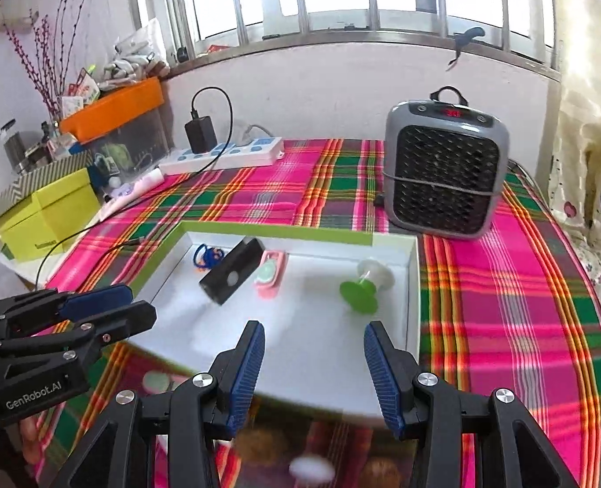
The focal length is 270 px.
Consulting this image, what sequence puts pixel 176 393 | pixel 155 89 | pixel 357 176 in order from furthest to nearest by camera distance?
pixel 155 89, pixel 357 176, pixel 176 393

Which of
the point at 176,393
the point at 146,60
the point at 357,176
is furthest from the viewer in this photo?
the point at 146,60

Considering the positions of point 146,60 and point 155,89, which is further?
point 155,89

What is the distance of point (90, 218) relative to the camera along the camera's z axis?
0.427 metres

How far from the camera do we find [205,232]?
27.5 cm

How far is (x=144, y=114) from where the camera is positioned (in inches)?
19.63

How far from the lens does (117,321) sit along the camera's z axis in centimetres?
12.1

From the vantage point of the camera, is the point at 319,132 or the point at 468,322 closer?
the point at 468,322

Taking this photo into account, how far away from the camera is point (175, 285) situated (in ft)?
0.819

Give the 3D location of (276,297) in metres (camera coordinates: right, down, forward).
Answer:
(-0.020, 0.045, 0.224)

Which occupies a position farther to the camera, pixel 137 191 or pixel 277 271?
pixel 137 191

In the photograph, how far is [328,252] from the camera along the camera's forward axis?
0.796 ft

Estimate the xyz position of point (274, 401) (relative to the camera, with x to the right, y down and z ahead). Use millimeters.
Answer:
(-16, 89, 135)

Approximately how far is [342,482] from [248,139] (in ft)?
1.620

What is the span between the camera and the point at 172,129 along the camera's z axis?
0.622 metres

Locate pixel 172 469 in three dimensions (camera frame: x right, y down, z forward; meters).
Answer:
(-0.030, 0.050, 0.040)

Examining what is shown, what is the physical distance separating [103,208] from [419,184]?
1.688 ft

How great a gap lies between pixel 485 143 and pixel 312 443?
25.3 centimetres

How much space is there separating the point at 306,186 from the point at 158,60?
498mm

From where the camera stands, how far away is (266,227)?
9.69 inches

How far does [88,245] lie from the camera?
34.7 cm

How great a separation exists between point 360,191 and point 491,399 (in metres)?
0.301
